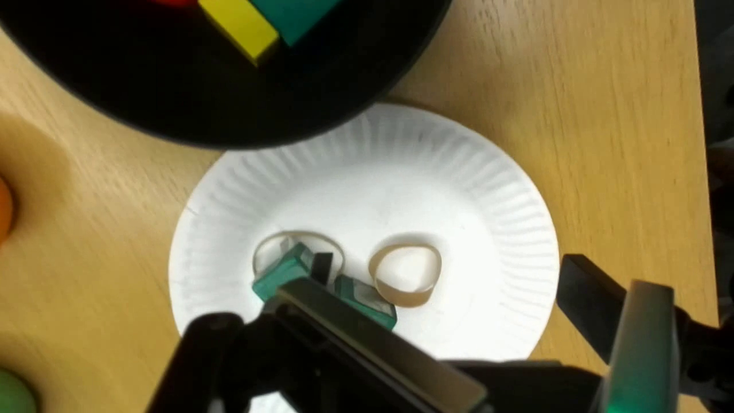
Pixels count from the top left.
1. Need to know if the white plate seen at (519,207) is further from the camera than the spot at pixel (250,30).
Yes.
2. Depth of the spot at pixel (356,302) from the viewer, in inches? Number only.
9.8
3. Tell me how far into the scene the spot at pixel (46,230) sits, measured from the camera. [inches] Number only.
9.6
